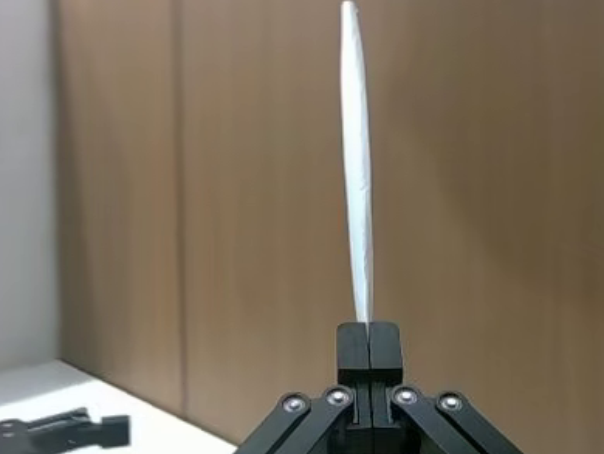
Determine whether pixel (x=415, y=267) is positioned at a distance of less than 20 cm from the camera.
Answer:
no
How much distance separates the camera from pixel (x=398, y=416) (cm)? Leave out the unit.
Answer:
14.5
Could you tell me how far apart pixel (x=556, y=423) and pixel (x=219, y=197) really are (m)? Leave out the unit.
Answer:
0.394
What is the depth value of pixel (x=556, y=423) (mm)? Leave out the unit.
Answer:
395
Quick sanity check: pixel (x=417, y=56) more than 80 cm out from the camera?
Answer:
no
